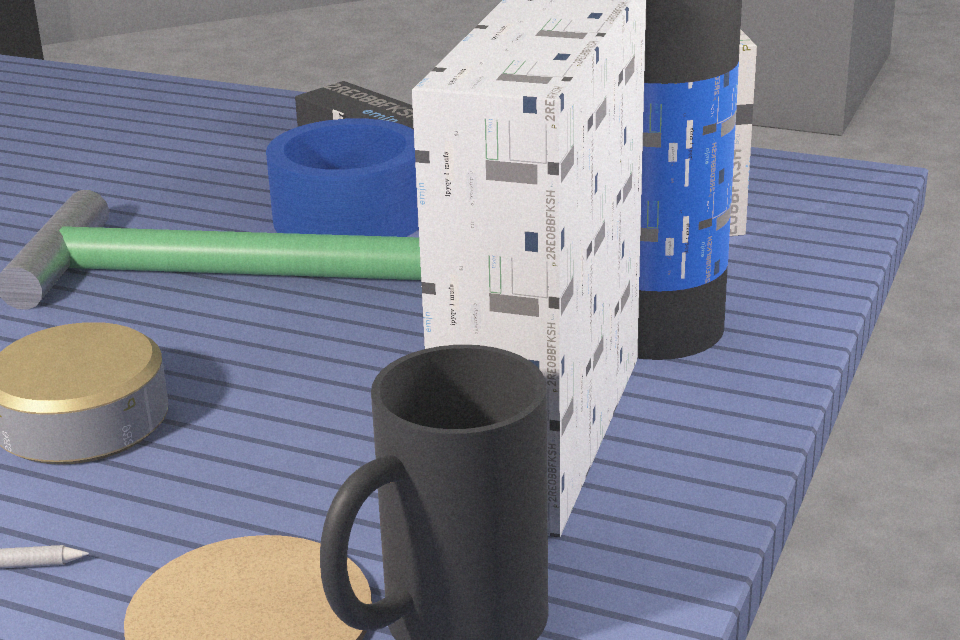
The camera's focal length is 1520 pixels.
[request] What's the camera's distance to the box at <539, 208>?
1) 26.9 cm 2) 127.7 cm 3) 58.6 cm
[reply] 3
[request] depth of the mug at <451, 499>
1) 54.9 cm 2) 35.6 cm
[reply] 1
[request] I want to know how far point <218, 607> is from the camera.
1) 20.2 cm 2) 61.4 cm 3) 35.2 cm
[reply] 2
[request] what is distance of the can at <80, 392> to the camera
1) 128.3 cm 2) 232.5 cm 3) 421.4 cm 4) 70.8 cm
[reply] 4
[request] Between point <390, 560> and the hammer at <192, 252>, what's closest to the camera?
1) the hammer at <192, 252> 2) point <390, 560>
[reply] 2
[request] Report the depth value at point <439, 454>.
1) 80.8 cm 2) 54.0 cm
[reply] 2
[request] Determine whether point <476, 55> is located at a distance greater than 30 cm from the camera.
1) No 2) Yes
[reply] 2
